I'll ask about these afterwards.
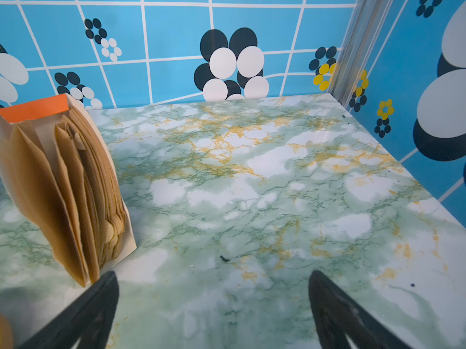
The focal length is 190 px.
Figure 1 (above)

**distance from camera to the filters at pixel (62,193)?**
15.3cm

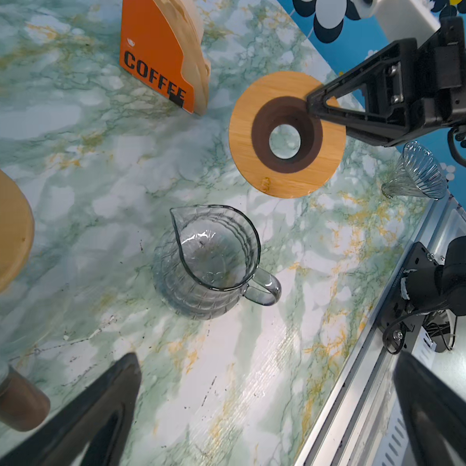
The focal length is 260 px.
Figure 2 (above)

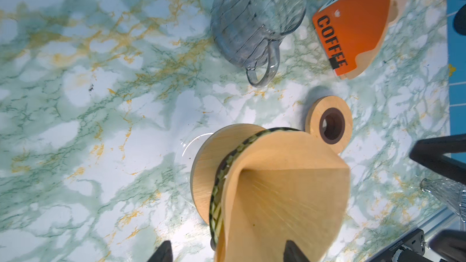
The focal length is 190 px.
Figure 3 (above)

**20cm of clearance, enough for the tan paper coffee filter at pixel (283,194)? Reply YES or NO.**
YES

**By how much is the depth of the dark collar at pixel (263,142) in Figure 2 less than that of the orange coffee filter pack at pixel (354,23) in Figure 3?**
5.8cm

